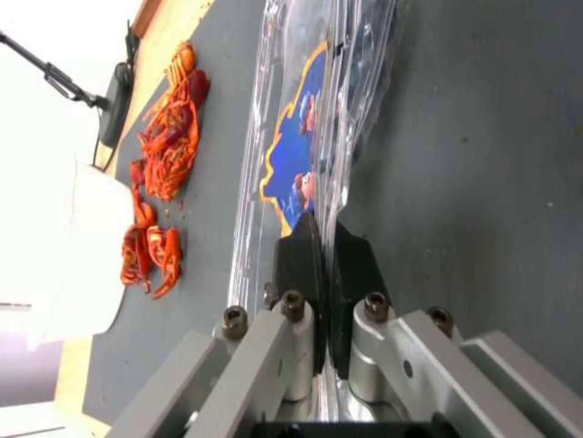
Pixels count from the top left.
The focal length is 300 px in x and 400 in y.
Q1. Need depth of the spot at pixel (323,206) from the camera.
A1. roughly 4.9 inches

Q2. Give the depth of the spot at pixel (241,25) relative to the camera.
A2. roughly 12.4 inches

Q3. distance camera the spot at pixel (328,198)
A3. roughly 4.9 inches

